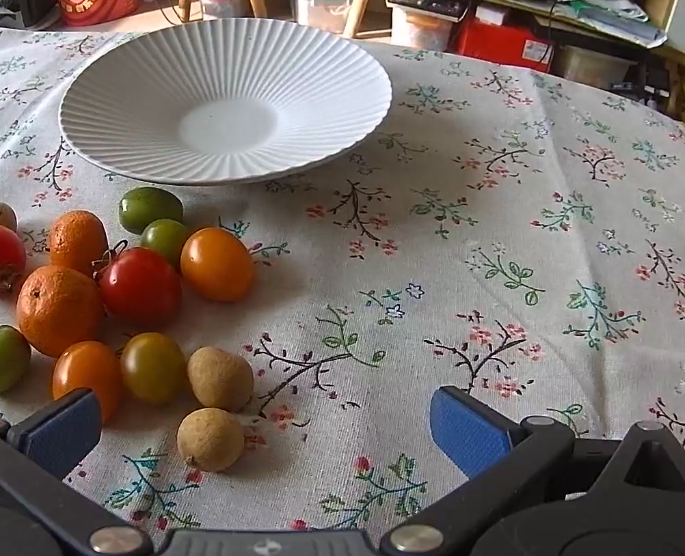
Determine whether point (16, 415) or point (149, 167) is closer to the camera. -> Point (16, 415)
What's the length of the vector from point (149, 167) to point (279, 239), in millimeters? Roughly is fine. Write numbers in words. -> Seventy-seven millimetres
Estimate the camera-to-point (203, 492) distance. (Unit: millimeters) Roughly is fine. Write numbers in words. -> One hundred seventy-four millimetres
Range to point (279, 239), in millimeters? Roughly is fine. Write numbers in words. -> Two hundred fifty-six millimetres
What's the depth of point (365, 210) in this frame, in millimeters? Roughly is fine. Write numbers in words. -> Two hundred seventy-seven millimetres
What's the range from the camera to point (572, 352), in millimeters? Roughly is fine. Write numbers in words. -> Two hundred twenty-one millimetres
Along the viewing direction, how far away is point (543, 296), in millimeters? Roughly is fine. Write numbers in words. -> Two hundred forty-seven millimetres
